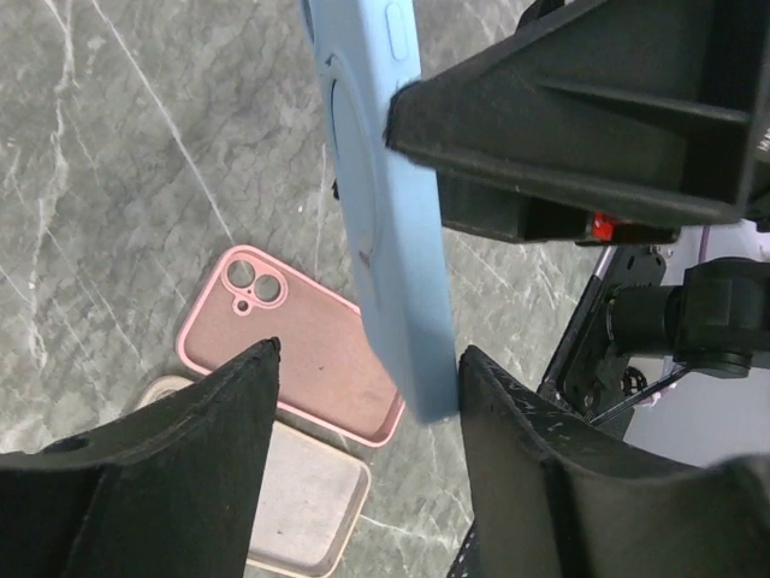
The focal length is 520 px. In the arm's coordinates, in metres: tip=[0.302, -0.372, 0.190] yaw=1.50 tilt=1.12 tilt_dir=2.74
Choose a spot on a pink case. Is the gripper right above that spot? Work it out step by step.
Pink case: pixel (339, 391)
Going straight down, the gripper lands at: (368, 353)
Error right in the image: about 0.082 m (as if seen from straight overhead; perspective puts the point's pixel left of the landing spot)
Error up in the image: about -0.022 m
Image right, in the arm's axes = (cos(yaw), sin(yaw)) = (cos(1.50), sin(1.50)) = (0.071, 0.997)
Image up, in the arm's axes = (-sin(yaw), cos(yaw)) = (-0.997, 0.071)
Move = error right * image right + error up * image up = 0.082 * (0.071, 0.997) + (-0.022) * (-0.997, 0.071) = (0.028, 0.080) m
Target = tip + move = (0.302, -0.372) + (0.028, 0.080) = (0.330, -0.292) m
Length of the move = sqrt(0.028^2 + 0.080^2) = 0.085 m
Lined up (within 0.02 m)? 0.085 >= 0.02, so no
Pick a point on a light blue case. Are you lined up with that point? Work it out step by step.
Light blue case: pixel (360, 30)
Going straight down, the gripper lands at: (368, 353)
Error right in the image: about -0.027 m
Error up in the image: about 0.067 m
Image right, in the arm's axes = (cos(yaw), sin(yaw)) = (cos(1.50), sin(1.50)) = (0.071, 0.997)
Image up, in the arm's axes = (-sin(yaw), cos(yaw)) = (-0.997, 0.071)
Move = error right * image right + error up * image up = -0.027 * (0.071, 0.997) + 0.067 * (-0.997, 0.071) = (-0.069, -0.022) m
Target = tip + move = (0.302, -0.372) + (-0.069, -0.022) = (0.233, -0.394) m
Length of the move = sqrt((-0.069)^2 + (-0.022)^2) = 0.072 m
Lined up (within 0.02 m)? 0.072 >= 0.02, so no
